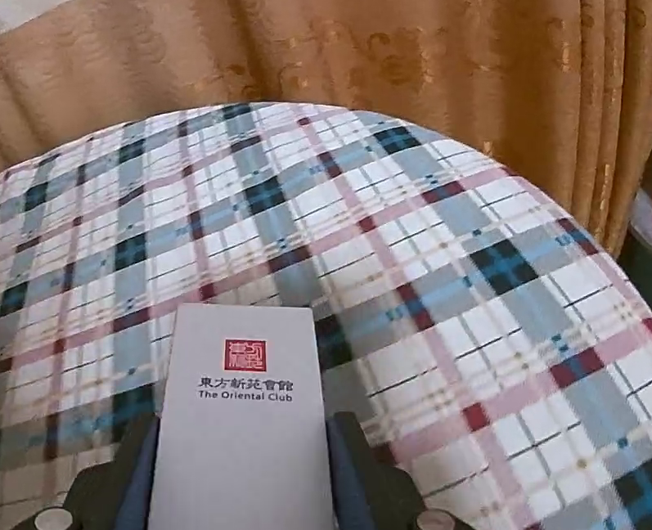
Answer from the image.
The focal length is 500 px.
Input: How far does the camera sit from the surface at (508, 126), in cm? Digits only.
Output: 64.9
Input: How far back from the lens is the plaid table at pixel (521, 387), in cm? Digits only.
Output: 16.2
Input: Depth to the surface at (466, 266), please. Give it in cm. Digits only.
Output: 20.5
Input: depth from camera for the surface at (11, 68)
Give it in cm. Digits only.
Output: 35.7
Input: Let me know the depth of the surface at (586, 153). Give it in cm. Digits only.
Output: 58.9
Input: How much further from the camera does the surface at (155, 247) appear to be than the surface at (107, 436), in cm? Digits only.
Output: 8.4
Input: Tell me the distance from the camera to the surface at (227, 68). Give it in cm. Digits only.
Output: 45.9
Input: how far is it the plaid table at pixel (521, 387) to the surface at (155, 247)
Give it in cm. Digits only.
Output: 20.1
